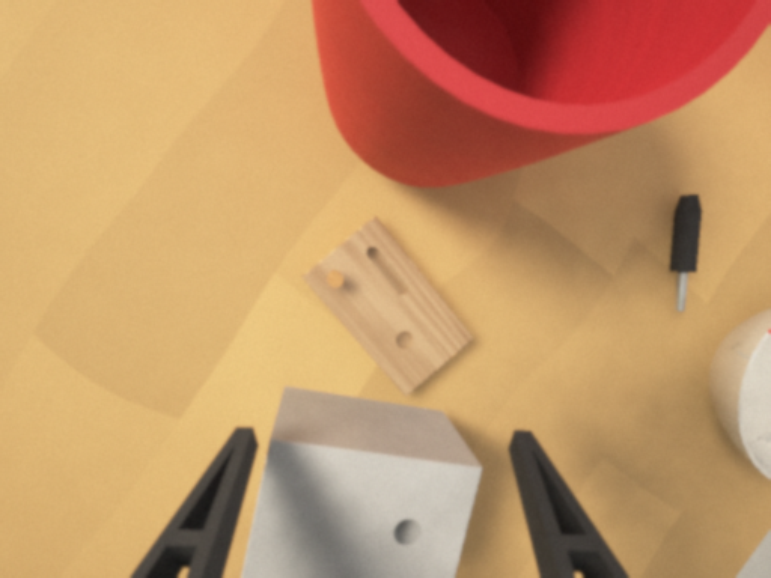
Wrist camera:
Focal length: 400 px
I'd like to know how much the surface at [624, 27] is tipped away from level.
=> 89 degrees
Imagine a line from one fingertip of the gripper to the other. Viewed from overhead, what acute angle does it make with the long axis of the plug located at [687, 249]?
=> 89 degrees
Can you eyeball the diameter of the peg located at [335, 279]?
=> 6mm
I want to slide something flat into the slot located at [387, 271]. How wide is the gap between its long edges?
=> 5mm
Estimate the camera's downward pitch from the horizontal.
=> 79 degrees
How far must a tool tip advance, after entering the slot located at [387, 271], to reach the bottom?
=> 4mm
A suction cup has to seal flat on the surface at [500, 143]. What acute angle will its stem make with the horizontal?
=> 0 degrees
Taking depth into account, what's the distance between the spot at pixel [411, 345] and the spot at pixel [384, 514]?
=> 60mm
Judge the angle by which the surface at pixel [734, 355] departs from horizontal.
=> 63 degrees
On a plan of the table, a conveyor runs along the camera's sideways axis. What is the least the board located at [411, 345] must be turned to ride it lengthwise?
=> 51 degrees
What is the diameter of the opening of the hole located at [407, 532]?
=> 9mm
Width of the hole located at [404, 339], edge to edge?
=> 7mm
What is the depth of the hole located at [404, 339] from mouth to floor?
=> 3mm
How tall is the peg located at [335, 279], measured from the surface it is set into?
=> 8mm
